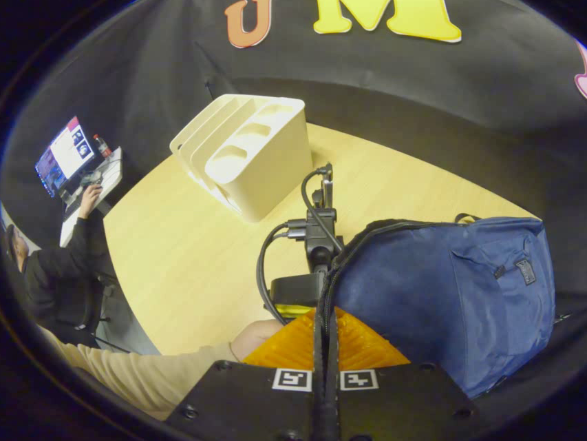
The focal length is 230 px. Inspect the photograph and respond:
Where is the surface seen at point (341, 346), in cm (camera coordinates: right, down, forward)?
(2.2, 6.9, 9.2)

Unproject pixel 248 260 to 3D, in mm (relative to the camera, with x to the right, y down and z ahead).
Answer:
(-91, 90, 442)

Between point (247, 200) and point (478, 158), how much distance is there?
48.9 cm

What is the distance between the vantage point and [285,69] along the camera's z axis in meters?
0.545

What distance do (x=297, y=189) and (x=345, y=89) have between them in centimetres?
31.7

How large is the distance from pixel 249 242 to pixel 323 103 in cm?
47.6

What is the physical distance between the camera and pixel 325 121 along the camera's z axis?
2.082 ft

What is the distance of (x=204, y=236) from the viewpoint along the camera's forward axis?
52.0cm

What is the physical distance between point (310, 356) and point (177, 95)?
128.8 cm

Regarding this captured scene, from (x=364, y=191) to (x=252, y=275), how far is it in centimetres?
30.3

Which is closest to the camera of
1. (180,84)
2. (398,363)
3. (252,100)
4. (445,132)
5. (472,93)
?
(398,363)

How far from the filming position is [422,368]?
0.189 feet

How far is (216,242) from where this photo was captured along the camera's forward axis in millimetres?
497

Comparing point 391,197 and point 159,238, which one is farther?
point 159,238

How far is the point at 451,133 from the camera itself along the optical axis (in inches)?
13.77

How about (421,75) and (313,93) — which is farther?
(313,93)

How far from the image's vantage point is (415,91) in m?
0.337

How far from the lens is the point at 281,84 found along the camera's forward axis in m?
0.613

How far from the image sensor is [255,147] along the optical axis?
37.7 cm

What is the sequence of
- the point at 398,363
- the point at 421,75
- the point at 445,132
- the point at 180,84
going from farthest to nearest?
1. the point at 180,84
2. the point at 445,132
3. the point at 421,75
4. the point at 398,363

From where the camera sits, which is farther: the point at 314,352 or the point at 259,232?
the point at 259,232

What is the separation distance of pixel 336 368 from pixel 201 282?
0.439m

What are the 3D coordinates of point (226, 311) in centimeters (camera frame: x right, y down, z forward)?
(-13.4, 19.4, 38.8)
